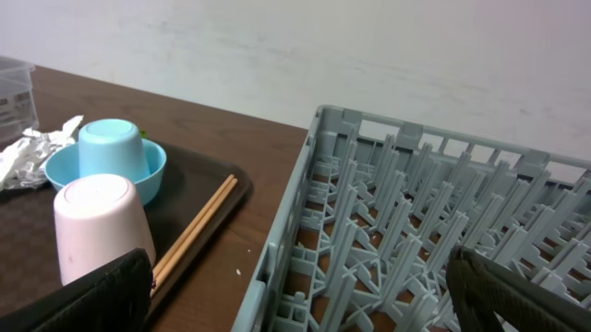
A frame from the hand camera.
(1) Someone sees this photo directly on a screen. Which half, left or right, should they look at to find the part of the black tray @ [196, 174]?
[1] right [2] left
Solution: 2
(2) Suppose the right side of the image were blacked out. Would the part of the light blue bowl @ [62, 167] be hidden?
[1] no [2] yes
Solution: 1
